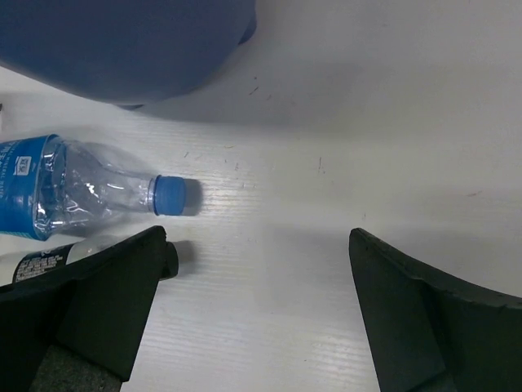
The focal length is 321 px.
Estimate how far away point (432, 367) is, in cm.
7.4
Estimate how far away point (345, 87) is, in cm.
26.7
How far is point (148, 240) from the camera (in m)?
0.130
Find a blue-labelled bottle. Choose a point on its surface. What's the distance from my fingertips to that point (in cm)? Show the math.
Where the fingertips would meet: at (255, 234), depth ≈ 14.9 cm
Blue-labelled bottle: at (74, 192), depth ≈ 24.7 cm
Forward = object depth - fingertip depth = 24.7 - 14.9 = 9.8 cm
Right of the fingertips ≈ -14.5 cm
Down from the fingertips ≈ -2.0 cm
Straight-line distance = √(forward² + right² + down²) = √(9.8² + (-14.5)² + (-2.0)²) = 17.6 cm
